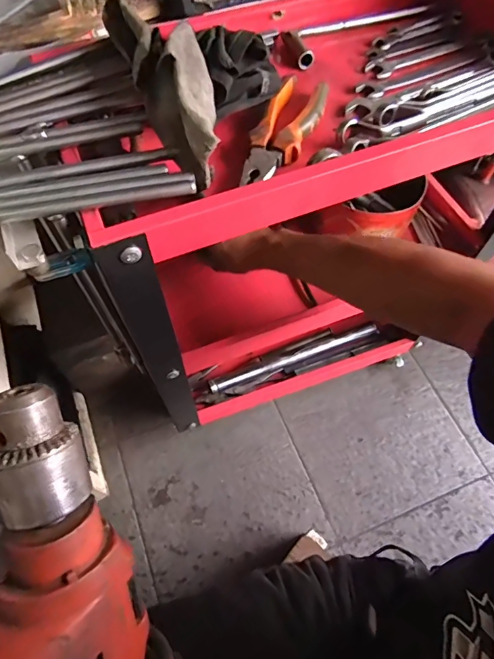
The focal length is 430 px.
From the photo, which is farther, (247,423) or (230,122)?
(247,423)

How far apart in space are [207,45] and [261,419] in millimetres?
595

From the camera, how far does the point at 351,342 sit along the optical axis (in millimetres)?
764

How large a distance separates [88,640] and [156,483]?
1.898 feet

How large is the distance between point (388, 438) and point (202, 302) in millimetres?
441

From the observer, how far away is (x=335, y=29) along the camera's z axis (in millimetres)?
486

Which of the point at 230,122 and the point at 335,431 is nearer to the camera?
the point at 230,122

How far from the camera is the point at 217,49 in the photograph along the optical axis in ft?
1.24

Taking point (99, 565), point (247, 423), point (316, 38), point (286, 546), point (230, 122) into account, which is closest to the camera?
point (99, 565)

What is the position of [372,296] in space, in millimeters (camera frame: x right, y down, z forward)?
(127, -34, 438)

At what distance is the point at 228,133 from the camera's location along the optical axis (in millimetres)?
396

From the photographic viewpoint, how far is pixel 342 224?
0.59 m

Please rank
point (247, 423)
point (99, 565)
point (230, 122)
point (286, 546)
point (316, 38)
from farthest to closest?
point (247, 423) → point (286, 546) → point (316, 38) → point (230, 122) → point (99, 565)

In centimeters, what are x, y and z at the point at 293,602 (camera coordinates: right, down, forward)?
(4.5, 26.6, 42.4)

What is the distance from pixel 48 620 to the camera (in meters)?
0.18

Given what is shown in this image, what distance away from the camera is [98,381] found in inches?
30.95

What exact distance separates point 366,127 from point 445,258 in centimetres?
13.6

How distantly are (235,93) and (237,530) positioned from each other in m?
0.64

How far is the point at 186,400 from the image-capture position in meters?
0.59

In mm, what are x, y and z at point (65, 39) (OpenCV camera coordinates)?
(-184, -294, 426)

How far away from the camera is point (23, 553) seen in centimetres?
18.8

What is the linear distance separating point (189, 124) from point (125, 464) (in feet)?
2.06

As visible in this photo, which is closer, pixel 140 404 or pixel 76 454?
pixel 76 454
